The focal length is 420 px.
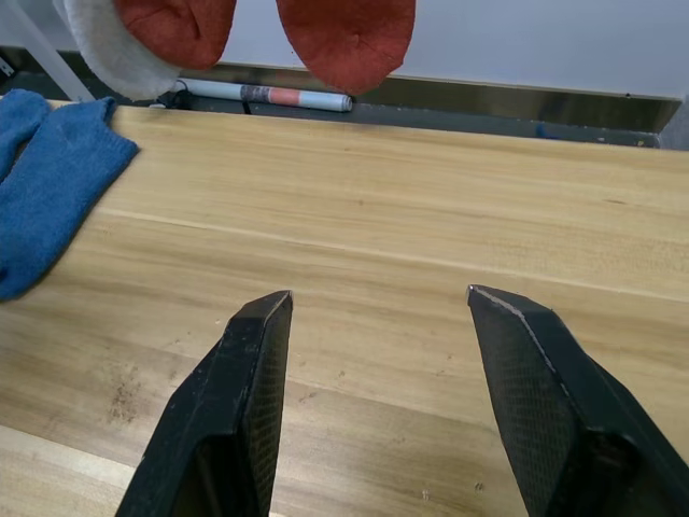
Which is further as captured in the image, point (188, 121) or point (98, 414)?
point (188, 121)

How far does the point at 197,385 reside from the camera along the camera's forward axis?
0.066 m

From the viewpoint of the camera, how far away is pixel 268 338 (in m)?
0.076

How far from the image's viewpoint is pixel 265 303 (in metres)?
0.090

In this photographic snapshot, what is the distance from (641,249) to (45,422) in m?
0.350

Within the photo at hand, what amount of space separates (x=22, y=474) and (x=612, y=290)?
0.323m

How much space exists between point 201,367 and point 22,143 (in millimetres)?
373

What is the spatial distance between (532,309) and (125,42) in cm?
34.5

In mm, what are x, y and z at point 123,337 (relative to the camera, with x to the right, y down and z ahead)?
(-133, 49, 250)

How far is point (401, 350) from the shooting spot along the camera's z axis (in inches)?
8.70

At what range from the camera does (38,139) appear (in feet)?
1.079

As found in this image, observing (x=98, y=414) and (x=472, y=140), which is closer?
(x=98, y=414)

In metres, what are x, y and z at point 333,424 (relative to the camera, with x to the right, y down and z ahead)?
(-0.006, 0.081, 0.202)

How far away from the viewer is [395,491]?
7.15 inches

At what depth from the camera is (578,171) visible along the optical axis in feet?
0.970

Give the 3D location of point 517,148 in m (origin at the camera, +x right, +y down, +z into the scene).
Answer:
(0.130, -0.081, 0.317)

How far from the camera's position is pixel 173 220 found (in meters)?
0.309

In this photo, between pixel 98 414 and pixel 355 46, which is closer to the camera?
pixel 98 414

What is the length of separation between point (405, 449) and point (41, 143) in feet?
1.141

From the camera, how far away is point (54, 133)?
1.086 ft

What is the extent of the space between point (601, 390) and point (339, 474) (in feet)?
0.506
